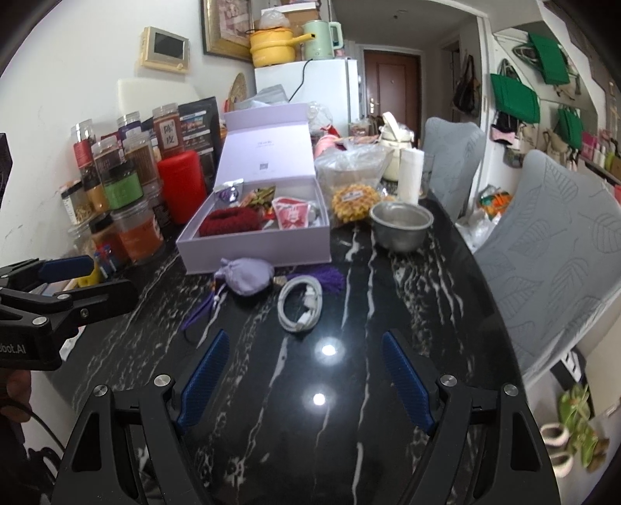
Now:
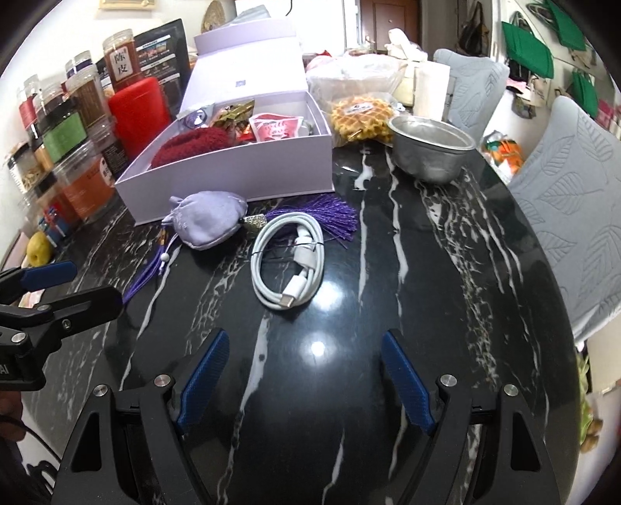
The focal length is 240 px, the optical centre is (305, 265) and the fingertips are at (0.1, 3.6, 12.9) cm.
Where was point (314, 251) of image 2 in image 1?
[316, 299]
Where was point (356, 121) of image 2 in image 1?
[350, 207]
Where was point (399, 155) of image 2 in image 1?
[378, 234]
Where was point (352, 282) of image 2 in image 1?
[338, 319]
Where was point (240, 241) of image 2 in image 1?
[269, 292]
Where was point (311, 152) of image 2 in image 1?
[315, 237]
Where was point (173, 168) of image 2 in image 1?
[222, 239]
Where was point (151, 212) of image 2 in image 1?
[202, 267]
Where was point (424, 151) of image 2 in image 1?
[393, 232]
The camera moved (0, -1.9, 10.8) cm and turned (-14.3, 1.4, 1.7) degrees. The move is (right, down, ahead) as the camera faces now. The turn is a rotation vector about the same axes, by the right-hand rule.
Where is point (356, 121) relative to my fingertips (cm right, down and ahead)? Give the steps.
In image 1: (350, 207)
Lens distortion: too large to triangulate
Estimated depth ≈ 25.0 cm
Right of the camera ≈ 6.3 cm
Down from the camera ≈ -17.5 cm
From the fingertips = (right, down, depth) - fingertips = (6.3, -17.5, 25.0) - (0.1, 3.6, 12.9) = (6.2, -21.1, 12.1) cm
Between the fingers? no
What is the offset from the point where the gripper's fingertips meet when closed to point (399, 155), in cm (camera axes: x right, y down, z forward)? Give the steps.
In image 1: (378, 234)
Lens distortion: too large to triangulate
Estimated depth ≈ 21.5 cm
Right of the camera ≈ 9.7 cm
Down from the camera ≈ -11.2 cm
From the fingertips = (right, down, depth) - fingertips = (9.7, -11.2, 21.5) - (0.1, 3.6, 12.9) = (9.6, -14.8, 8.6) cm
Between the fingers? no
